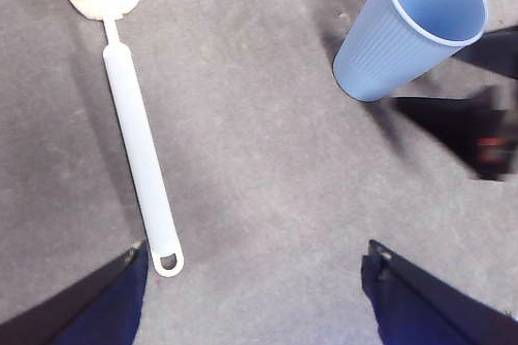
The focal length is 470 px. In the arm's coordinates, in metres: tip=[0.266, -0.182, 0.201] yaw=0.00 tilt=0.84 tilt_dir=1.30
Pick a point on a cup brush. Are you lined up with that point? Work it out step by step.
Cup brush: at (134, 136)
Going straight down, the gripper lands at: (172, 328)
Error right in the image ≈ -0.037 m
Error up in the image ≈ 0.123 m
Image right, in the arm's axes = (cos(yaw), sin(yaw)) = (cos(0.00), sin(0.00)) = (1.000, 0.000)
Image up, in the arm's axes = (-sin(yaw), cos(yaw)) = (0.000, 1.000)
Move = error right × image right + error up × image up = -0.037 × (1.000, 0.000) + 0.123 × (0.000, 1.000) = (-0.037, 0.123) m
Goal = tip + move = (0.266, -0.182) + (-0.037, 0.123) = (0.229, -0.059) m
Distance to move = √((-0.037)² + 0.123²) = 0.128 m
Lined up (within 0.02 m)? 0.128 ≥ 0.02, so no
